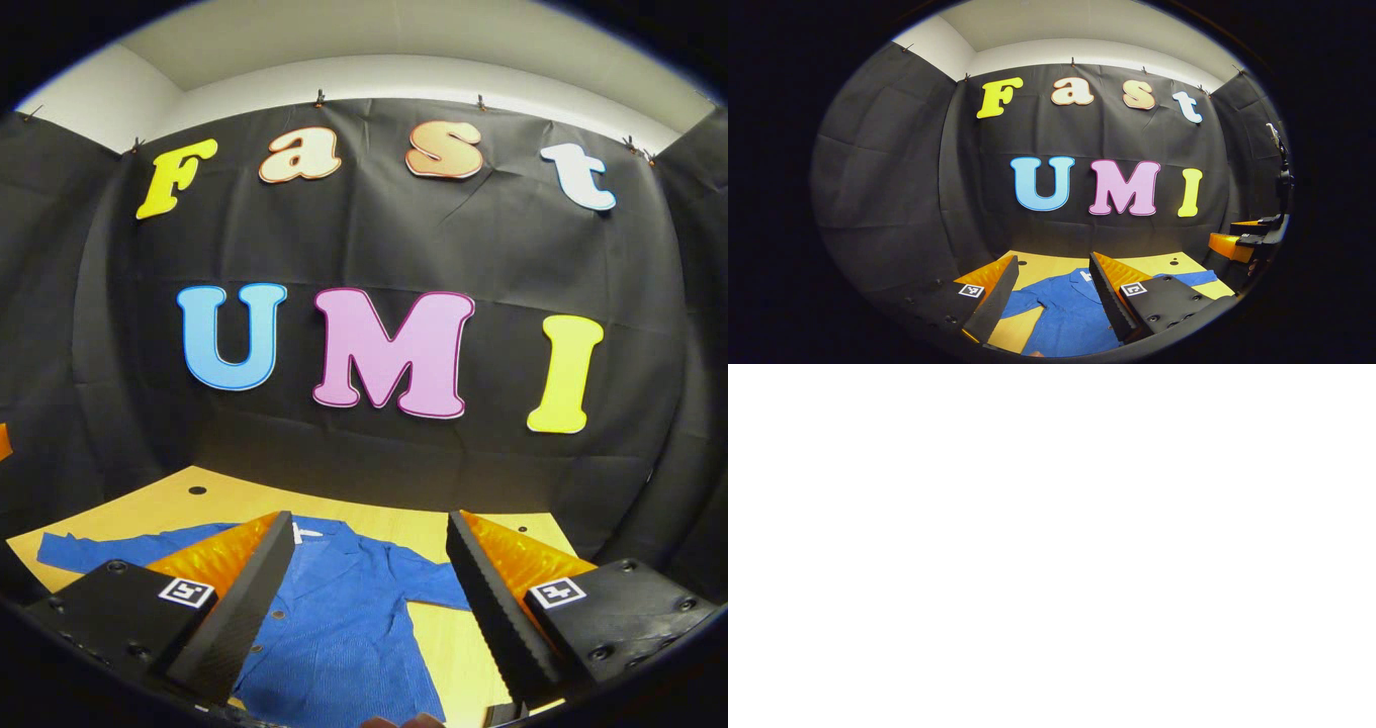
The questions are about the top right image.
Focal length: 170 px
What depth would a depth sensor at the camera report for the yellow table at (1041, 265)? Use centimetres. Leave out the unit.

75.5

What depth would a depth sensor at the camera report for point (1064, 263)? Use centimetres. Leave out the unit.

78.6

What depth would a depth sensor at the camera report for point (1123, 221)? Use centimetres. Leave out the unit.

77.4

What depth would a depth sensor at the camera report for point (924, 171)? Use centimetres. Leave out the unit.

68.3

